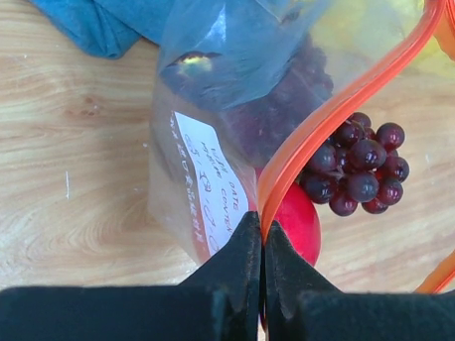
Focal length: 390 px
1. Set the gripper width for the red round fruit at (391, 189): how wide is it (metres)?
Approximately 0.017 metres.
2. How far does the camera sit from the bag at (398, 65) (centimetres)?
Around 12.9 centimetres.
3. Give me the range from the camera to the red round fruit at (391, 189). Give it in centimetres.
It's roughly 23.6 centimetres from the lens.
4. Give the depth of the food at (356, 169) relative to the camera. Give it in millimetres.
That's 231 millimetres.
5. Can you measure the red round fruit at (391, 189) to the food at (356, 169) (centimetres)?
My estimate is 2.7 centimetres.
